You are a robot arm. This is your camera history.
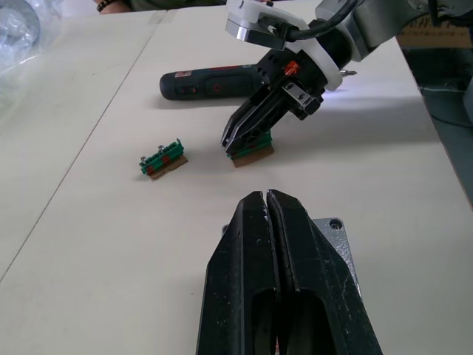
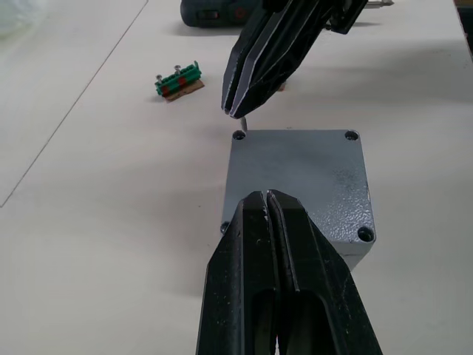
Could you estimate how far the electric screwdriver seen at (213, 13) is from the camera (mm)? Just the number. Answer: 330
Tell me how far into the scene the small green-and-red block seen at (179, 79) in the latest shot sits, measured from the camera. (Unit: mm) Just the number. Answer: 293
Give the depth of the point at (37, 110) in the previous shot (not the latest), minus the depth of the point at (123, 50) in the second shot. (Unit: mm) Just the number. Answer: 57
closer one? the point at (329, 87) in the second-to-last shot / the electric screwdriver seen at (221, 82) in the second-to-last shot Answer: point at (329, 87) in the second-to-last shot
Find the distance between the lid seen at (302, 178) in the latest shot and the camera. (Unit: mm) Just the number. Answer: 148
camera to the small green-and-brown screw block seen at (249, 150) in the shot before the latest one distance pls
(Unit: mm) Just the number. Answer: 300
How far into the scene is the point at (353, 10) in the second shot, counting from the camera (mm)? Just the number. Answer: 141
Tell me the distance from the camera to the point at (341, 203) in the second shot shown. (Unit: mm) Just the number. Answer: 141
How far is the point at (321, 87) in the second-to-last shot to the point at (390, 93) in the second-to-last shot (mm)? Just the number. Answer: 133
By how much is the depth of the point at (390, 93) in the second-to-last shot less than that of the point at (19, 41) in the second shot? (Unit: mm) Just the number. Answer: 74
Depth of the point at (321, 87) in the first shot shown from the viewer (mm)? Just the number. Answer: 255
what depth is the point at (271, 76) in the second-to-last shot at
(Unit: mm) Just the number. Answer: 252
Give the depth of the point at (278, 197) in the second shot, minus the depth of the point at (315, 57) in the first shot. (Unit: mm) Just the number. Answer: -155
